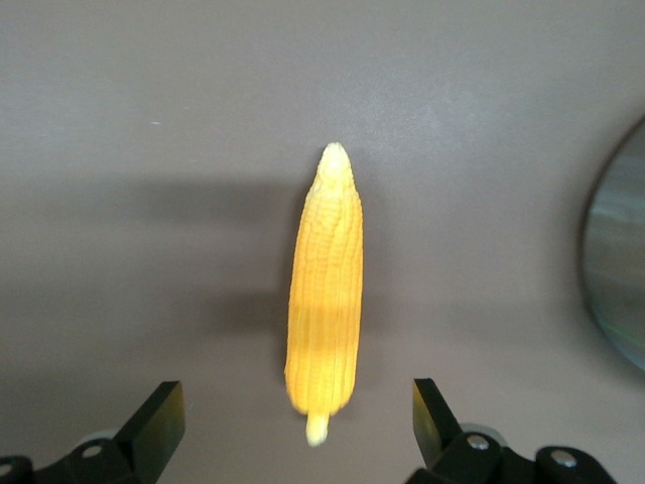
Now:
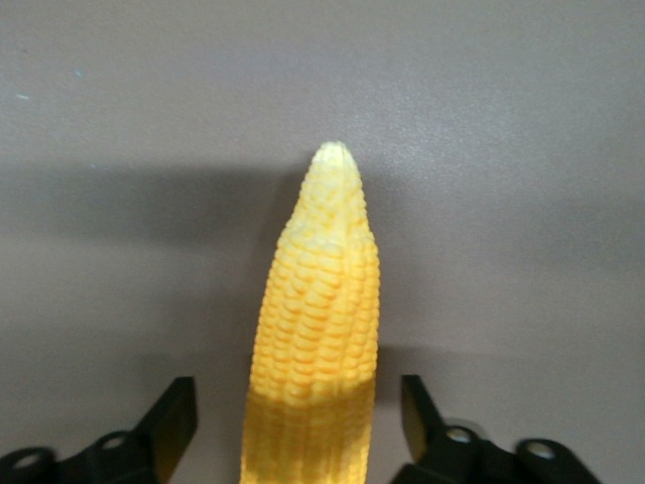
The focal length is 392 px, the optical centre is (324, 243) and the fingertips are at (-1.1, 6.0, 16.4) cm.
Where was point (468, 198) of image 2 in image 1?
[415, 171]
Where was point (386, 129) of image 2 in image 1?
[365, 133]
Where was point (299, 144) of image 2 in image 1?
[314, 145]
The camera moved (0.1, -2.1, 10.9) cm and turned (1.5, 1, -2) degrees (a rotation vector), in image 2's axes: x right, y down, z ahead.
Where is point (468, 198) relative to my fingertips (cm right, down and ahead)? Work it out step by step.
Match in image 1: (415, 171)
Lens distortion: small
Without the rotation = (415, 171) rotated by (-1.5, -1, 2) degrees = (410, 185)
Parallax in x = 410 − 468 = -58 px
Pixels from centre = 410 − 324 = 86 px
Depth = (focal length × move right − pixels from centre × move ahead) ÷ parallax = (392 × 0.1 − 86 × 10.9) ÷ (-58) = (39.2 − 937.4) ÷ (-58) = -898.2 ÷ (-58) = 15.5 cm
Right of the camera = (x − centre x) × depth ÷ focal length = (468 − 324) × 15.5 ÷ 392 = 5.7 cm
Down from the camera = (y − centre y) × depth ÷ focal length = (198 − 243) × 15.5 ÷ 392 = -1.8 cm
From the fingertips = (right, down, depth) − fingertips = (5.7, -1.8, 15.5) − (-1.1, 6.0, 16.4) = (6.8, -7.8, -0.9) cm
Would closing now pinch that exact spot? no
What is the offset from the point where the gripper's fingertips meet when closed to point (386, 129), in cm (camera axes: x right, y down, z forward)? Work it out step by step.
Match in image 1: (365, 133)
Lens distortion: small
Without the rotation = (365, 133) rotated by (-1.5, -1, 2) degrees = (361, 146)
Parallax in x = 361 − 386 = -25 px
Pixels from centre = 361 − 324 = 37 px
Depth = (focal length × move right − pixels from centre × move ahead) ÷ parallax = (392 × 0.1 − 37 × 10.9) ÷ (-25) = (39.2 − 403.3) ÷ (-25) = -364.1 ÷ (-25) = 14.6 cm
Right of the camera = (x − centre x) × depth ÷ focal length = (386 − 324) × 14.6 ÷ 392 = 2.3 cm
Down from the camera = (y − centre y) × depth ÷ focal length = (129 − 243) × 14.6 ÷ 392 = -4.2 cm
From the fingertips = (right, down, depth) − fingertips = (2.3, -4.2, 14.6) − (-1.1, 6.0, 16.4) = (3.4, -10.2, -1.8) cm
Would closing now pinch that exact spot? no
